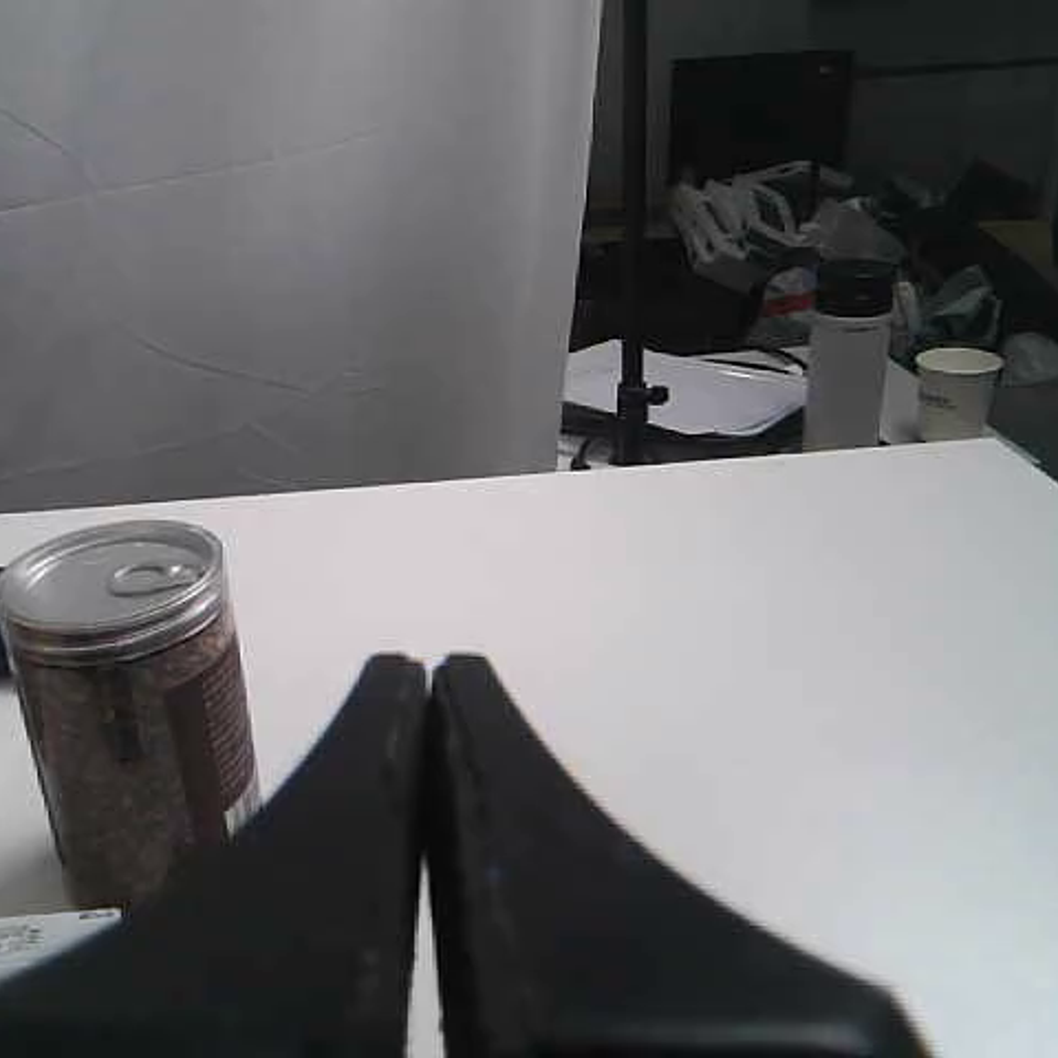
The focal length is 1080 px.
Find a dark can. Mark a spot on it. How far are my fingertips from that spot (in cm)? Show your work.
Where the fingertips would meet: pixel (427, 791), depth ≈ 12.0 cm
Dark can: pixel (131, 697), depth ≈ 34.8 cm
Forward = object depth - fingertip depth = 34.8 - 12.0 = 22.8 cm
Right of the fingertips ≈ -9.2 cm
Down from the fingertips ≈ 3.4 cm
Distance = √(forward² + right² + down²) = √(22.8² + (-9.2)² + 3.4²) = 24.8 cm
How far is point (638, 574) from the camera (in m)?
0.589
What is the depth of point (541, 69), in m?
0.937
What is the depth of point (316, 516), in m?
0.681
